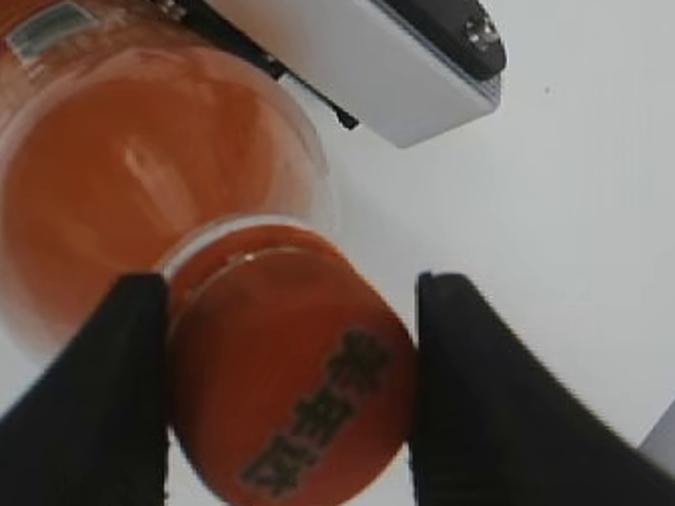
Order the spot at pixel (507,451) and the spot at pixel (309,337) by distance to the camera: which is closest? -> the spot at pixel (507,451)
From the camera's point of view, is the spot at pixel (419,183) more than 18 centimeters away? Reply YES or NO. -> YES
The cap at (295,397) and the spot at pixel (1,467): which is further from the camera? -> the cap at (295,397)
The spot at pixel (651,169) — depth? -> about 43.5 centimeters
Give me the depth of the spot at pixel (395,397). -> about 11.3 centimeters
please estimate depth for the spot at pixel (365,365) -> about 11.1 centimeters
